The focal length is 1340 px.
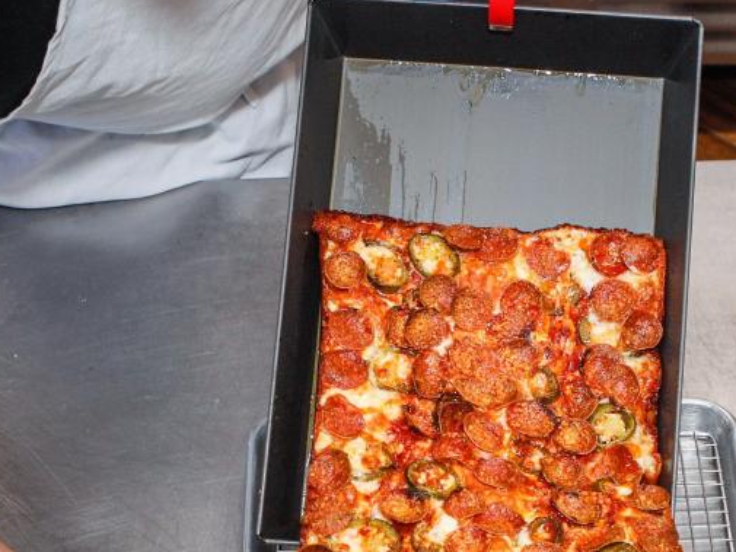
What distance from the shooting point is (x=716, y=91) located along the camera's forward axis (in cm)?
347

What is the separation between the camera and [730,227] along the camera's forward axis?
64.8 inches

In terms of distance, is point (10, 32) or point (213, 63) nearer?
point (10, 32)

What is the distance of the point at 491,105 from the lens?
143 cm

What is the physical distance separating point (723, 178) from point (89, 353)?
797 millimetres

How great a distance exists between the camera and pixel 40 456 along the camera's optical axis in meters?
1.45

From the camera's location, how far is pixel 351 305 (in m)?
1.39

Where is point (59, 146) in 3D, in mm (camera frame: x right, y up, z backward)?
(-375, 158, -1598)

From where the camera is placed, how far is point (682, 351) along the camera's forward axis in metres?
1.27

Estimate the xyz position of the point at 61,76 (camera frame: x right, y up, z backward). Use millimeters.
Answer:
(-316, 207, -1358)

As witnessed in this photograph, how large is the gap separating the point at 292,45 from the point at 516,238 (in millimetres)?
442

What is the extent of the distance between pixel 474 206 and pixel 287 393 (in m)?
0.28

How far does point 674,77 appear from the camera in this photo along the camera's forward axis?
1410 mm

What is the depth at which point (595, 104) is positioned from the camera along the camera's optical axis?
1.42 metres

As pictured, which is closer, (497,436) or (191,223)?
(497,436)

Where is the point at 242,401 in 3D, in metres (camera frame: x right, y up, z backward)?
(-0.14, -0.14, -1.51)

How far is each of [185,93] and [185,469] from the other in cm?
44

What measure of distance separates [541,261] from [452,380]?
153mm

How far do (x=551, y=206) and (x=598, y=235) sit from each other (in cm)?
7

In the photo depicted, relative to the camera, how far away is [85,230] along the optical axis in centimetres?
165
